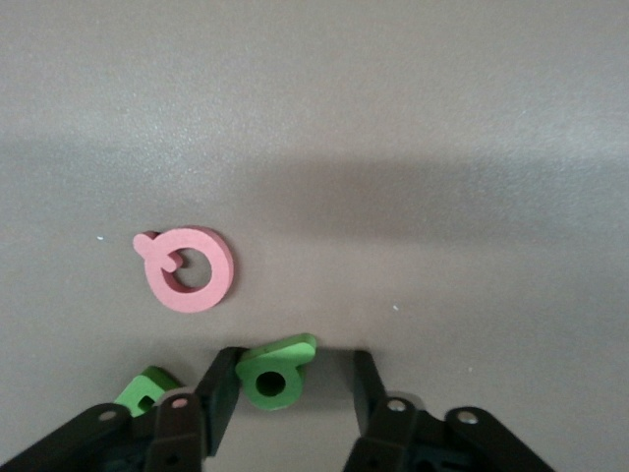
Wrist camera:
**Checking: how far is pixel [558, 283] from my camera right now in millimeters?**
146

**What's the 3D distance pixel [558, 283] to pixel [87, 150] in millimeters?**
187

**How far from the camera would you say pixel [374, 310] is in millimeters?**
151

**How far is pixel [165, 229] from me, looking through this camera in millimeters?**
148

